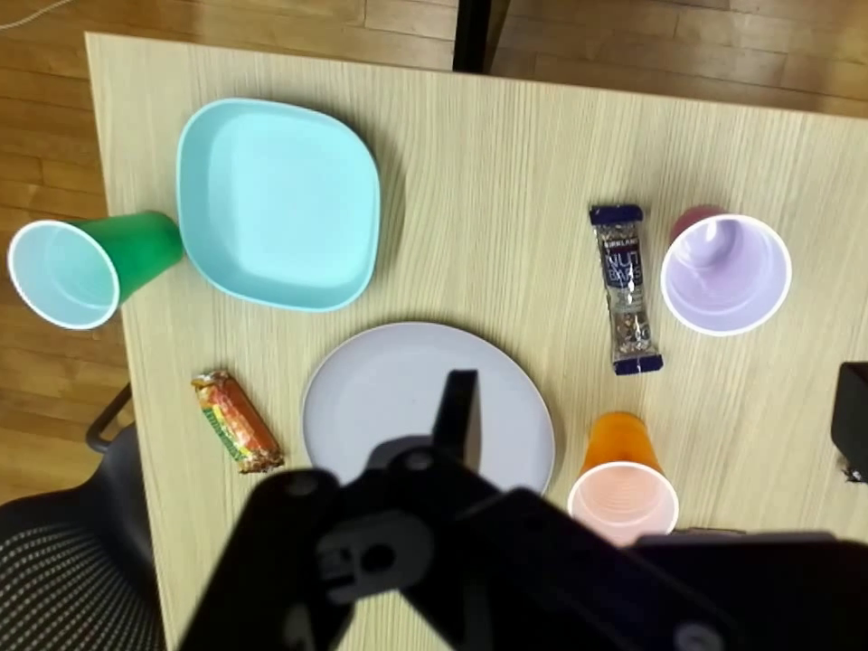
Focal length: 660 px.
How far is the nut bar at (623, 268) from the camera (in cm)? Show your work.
Physical span ≈ 16.0 cm
Opposite edges: (614, 204), (638, 374)
Span in the image = √((638 − 614)² + (374 − 204)²) = 172 px
Distance = focal length × physical span / span in the image = 660 × 16.0 / 172 = 61.4 cm
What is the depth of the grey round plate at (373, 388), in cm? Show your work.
Physical span ≈ 25.2 cm
Opposite edges: (304, 398), (548, 410)
Span in the image = √((548 − 304)² + (410 − 398)²) = 244 px
Distance = focal length × physical span / span in the image = 660 × 25.2 / 244 = 68.2 cm
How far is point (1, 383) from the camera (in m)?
1.622
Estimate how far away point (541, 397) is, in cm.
65.6
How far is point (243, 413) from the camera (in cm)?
68.6
